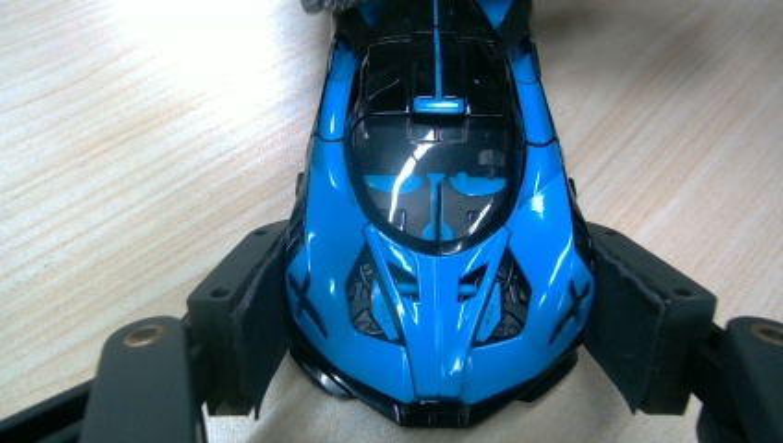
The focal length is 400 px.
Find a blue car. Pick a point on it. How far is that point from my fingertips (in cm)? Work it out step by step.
Where the fingertips would meet: pixel (426, 248), depth ≈ 11.4 cm
Blue car: pixel (442, 283), depth ≈ 7.4 cm
Ahead = object depth - fingertip depth = 7.4 - 11.4 = -4.0 cm
Right of the fingertips ≈ 0.0 cm
Down from the fingertips ≈ 0.4 cm
Straight-line distance = √(ahead² + right² + down²) = √((-4.0)² + 0.0² + 0.4²) = 4.0 cm
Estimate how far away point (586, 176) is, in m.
0.13
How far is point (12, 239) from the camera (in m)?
0.12
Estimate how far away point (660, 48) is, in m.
0.16
